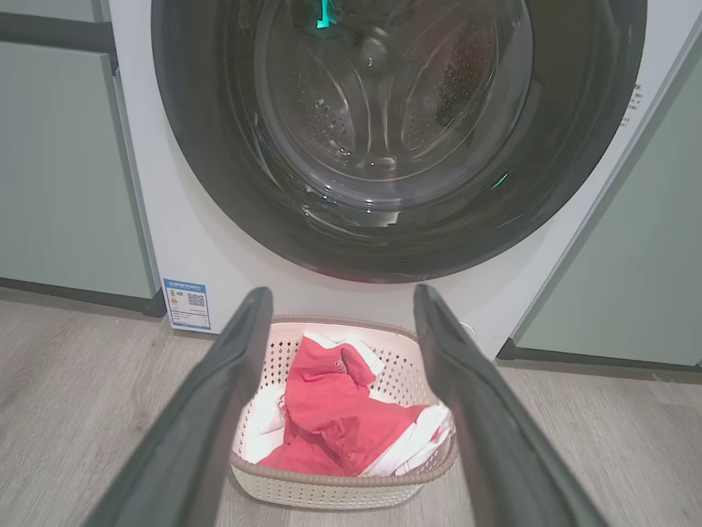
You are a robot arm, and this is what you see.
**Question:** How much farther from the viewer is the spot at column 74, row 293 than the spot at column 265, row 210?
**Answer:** 19.7 centimeters

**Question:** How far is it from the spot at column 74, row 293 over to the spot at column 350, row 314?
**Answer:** 52.4 centimeters

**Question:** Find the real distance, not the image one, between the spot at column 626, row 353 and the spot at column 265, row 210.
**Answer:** 73.8 centimeters

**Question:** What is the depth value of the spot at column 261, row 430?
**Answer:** 54.4 centimeters

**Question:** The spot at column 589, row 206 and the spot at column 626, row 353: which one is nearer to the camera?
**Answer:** the spot at column 589, row 206

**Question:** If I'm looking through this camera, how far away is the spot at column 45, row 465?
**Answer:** 47.5 centimeters

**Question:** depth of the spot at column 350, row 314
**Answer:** 61.4 centimeters

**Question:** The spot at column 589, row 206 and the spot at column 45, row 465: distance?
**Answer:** 83.9 centimeters

